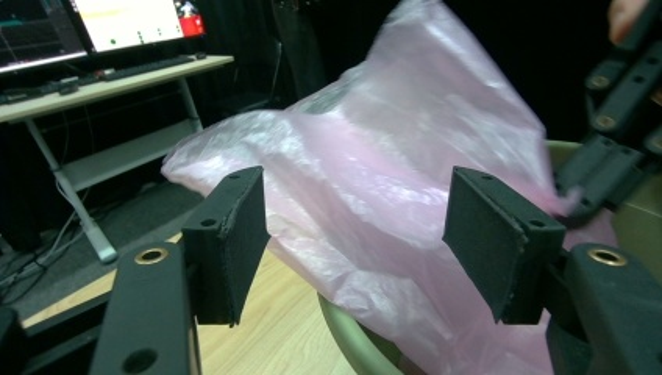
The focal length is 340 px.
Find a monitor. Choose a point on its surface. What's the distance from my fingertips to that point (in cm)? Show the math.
Where the fingertips would meet: at (359, 210), depth ≈ 11.4 cm
Monitor: at (125, 24), depth ≈ 168.7 cm
Forward = object depth - fingertip depth = 168.7 - 11.4 = 157.3 cm
Right of the fingertips ≈ -104.1 cm
Down from the fingertips ≈ -83.0 cm
Total distance = √(forward² + right² + down²) = √(157.3² + (-104.1)² + (-83.0)²) = 206.1 cm
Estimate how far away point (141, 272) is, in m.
0.07
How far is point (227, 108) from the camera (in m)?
1.97
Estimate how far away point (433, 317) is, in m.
0.15
